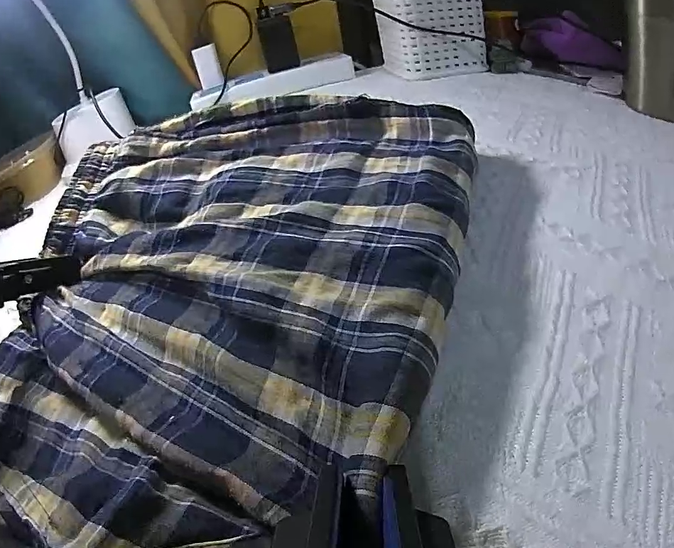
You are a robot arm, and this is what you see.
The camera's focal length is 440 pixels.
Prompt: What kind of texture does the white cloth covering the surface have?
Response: The white cloth has a raised texture that includes diamond shapes and lines.

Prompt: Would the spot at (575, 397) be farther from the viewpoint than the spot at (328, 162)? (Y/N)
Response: N

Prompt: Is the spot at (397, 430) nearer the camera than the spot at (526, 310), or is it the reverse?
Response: The spot at (397, 430)

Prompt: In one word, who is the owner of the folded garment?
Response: Unknown; the photo cannot tell.

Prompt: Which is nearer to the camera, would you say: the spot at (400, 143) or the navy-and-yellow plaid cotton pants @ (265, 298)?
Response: The navy-and-yellow plaid cotton pants @ (265, 298)

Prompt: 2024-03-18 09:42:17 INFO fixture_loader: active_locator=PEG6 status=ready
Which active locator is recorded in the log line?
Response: PEG6

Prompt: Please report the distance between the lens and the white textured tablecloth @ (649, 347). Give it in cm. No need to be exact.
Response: About 14 cm

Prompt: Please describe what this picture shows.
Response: A checked garment with a gathered waistband lies on a white cloth, with dark gripper parts at the edges and cables, a power strip and a white basket behind it.

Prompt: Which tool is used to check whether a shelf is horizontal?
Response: A spirit level

